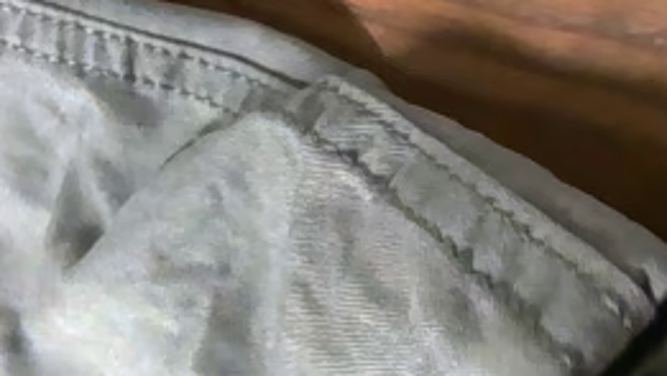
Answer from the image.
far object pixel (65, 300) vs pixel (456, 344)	Pixel (65, 300).
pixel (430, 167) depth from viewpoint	11.1cm.
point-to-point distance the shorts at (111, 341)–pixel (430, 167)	8.3cm.
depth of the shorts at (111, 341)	16.5cm.
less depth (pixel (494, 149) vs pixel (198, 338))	Pixel (494, 149).
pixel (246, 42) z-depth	14.4cm.
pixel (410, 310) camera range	10.9cm.
